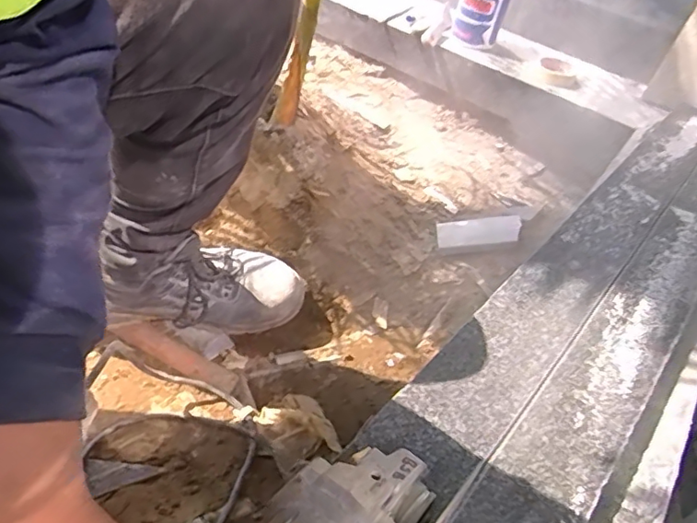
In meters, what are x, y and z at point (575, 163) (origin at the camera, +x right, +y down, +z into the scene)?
(0.456, -0.197, 1.091)

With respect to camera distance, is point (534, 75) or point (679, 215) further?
point (534, 75)

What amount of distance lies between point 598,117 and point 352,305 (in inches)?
25.54

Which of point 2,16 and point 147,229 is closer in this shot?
point 2,16

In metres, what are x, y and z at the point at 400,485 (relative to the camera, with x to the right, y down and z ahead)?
(0.033, 0.139, 0.338)

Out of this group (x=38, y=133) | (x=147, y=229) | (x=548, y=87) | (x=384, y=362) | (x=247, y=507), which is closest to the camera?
(x=38, y=133)

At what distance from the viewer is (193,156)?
0.429 m

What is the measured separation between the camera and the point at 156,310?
646 mm

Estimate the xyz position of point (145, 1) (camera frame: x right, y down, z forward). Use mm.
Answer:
(-116, -149, 313)

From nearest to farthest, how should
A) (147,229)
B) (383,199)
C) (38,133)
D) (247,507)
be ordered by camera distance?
(38,133), (147,229), (247,507), (383,199)

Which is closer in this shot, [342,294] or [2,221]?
[2,221]

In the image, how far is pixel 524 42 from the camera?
4.139 ft

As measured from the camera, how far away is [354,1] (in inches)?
62.13

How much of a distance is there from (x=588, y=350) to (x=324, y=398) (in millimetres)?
322

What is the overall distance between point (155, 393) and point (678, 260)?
67.2cm

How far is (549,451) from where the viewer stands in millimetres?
455

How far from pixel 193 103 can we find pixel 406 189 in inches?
29.30

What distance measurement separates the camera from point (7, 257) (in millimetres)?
235

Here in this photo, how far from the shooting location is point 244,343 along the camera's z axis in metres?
0.757

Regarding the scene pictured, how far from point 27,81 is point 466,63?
107.7 cm

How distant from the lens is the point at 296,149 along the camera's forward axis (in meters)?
0.855

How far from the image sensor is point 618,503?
1.550 feet

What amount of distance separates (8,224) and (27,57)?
0.251ft
